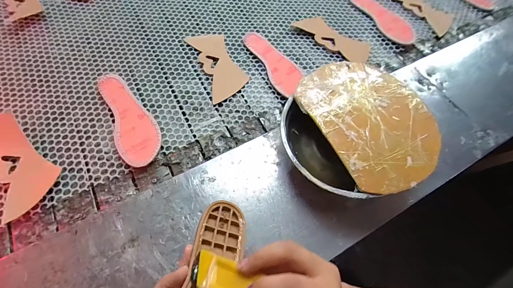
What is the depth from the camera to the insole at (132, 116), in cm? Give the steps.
Edges: (116, 74), (143, 166)
True span across the view ≈ 19.2 cm
Apparent span = √((143 - 116)² + (166 - 74)²) = 96 px
Focal length ≈ 250 px
Distance = focal length × true span / apparent span = 250 × 19.2 / 96 = 50.0 cm
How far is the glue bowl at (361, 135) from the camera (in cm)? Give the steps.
Edges: (329, 63), (415, 185)
True span across the view ≈ 26.5 cm
Apparent span = √((415 - 329)² + (185 - 63)²) = 149 px
Distance = focal length × true span / apparent span = 250 × 26.5 / 149 = 44.5 cm
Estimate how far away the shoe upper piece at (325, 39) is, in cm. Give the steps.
Edges: (292, 22), (366, 61)
True span across the view ≈ 21.2 cm
Apparent span = √((366 - 292)² + (61 - 22)²) = 84 px
Distance = focal length × true span / apparent span = 250 × 21.2 / 84 = 63.1 cm
